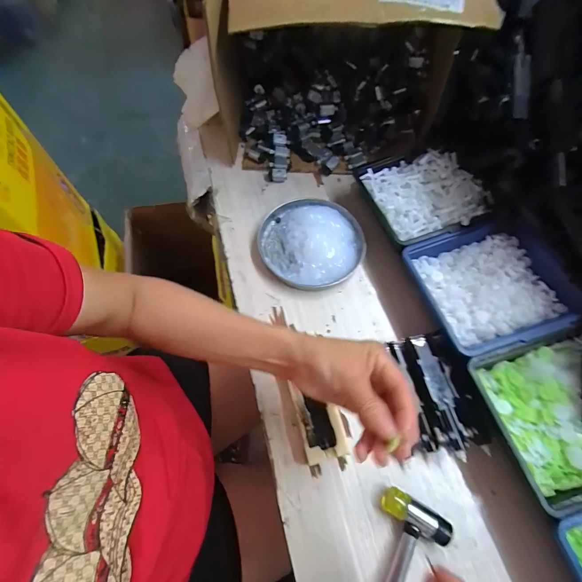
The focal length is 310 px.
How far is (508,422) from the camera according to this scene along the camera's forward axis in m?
0.317

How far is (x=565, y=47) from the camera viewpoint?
33.4 cm

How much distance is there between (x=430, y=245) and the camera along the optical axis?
390 millimetres

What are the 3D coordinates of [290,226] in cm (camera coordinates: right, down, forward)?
(0.0, -9.3, 45.1)

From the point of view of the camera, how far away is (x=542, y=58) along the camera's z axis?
0.340m

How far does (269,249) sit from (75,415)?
301 mm

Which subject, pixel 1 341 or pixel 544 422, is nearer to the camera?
pixel 1 341

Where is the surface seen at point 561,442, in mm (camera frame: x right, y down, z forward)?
(267, 149, 310)

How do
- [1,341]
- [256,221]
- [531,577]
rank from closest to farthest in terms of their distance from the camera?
[1,341], [531,577], [256,221]

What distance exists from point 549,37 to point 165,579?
2.241 ft

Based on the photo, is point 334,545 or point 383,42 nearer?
point 334,545

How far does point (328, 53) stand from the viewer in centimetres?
49.7

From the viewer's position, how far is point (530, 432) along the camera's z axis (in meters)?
0.312

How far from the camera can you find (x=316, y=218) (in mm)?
433

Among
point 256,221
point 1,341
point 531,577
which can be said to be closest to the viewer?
point 1,341

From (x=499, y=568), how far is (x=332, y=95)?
2.054 ft

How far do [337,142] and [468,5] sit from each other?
225mm

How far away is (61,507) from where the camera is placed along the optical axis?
0.649 ft

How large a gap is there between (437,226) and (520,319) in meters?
0.145

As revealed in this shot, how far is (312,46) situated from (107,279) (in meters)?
0.455

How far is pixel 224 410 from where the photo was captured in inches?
19.80

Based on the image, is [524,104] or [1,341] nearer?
[1,341]

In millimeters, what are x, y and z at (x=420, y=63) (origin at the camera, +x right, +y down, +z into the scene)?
(211, -371, 512)
